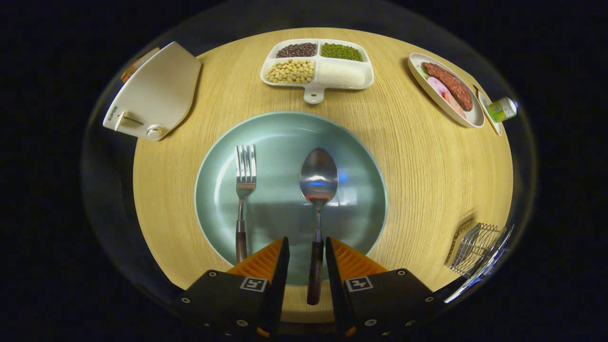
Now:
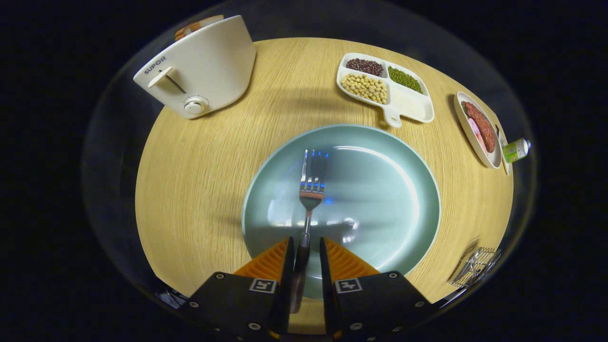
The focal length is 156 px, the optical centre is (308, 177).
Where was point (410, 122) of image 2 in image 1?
[345, 93]
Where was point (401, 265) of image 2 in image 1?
[357, 247]
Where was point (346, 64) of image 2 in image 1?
[277, 54]
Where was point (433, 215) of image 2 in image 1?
[380, 189]
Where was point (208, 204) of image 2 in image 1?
[182, 206]
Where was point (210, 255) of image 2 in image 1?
[195, 250]
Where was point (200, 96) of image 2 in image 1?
[155, 123]
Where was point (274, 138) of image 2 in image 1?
[215, 141]
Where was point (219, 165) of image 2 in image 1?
[183, 173]
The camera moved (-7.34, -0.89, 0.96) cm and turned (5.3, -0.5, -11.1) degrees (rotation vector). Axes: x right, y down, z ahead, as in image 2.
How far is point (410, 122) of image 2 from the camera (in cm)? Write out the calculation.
Match in image 1: (345, 93)
Lens distortion: too large to triangulate
Depth ≈ 17.8 cm
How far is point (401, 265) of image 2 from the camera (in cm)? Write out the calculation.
Match in image 1: (357, 247)
Lens distortion: too large to triangulate
Depth ≈ 12.8 cm
